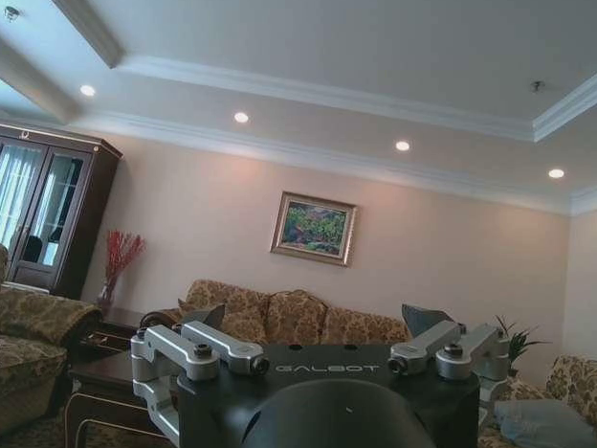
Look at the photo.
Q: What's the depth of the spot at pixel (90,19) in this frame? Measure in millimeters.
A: Roughly 2642 millimeters
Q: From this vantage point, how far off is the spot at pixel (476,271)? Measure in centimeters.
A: Roughly 372.9 centimeters
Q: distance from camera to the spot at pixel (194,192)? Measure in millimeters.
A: Roughly 3898 millimeters
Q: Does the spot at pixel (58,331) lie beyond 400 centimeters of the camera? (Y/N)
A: N
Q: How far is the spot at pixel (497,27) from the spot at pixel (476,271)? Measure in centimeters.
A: Roughly 239.2 centimeters
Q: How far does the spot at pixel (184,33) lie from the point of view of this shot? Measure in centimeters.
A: Roughly 262.7 centimeters
